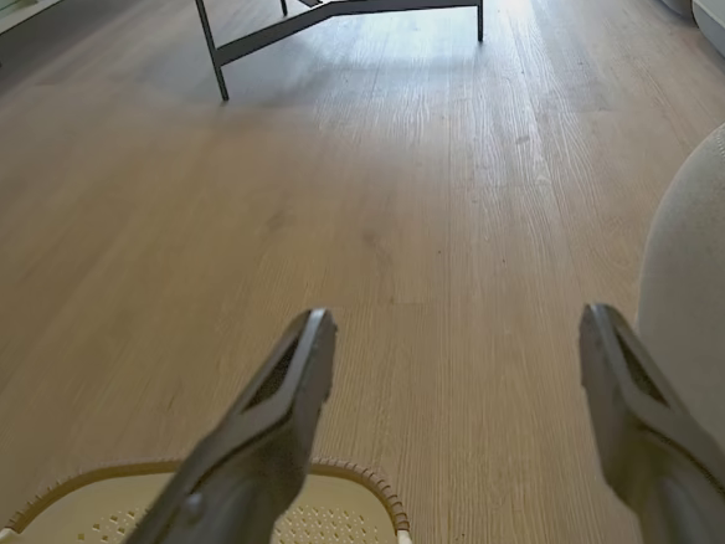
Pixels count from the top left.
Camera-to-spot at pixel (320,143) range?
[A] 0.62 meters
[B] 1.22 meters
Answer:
[B] 1.22 meters
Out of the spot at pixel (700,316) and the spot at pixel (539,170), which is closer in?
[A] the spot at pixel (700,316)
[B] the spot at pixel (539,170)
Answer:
[A] the spot at pixel (700,316)
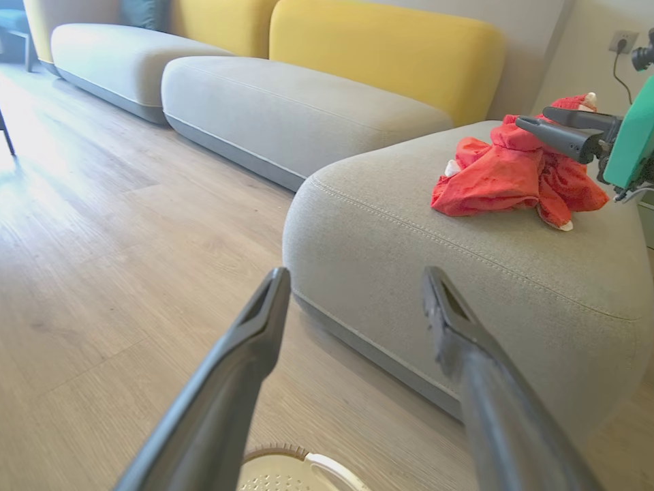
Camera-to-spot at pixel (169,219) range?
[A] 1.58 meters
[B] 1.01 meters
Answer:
[B] 1.01 meters
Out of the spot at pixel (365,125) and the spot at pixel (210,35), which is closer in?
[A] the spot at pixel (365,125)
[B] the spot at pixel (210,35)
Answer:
[A] the spot at pixel (365,125)
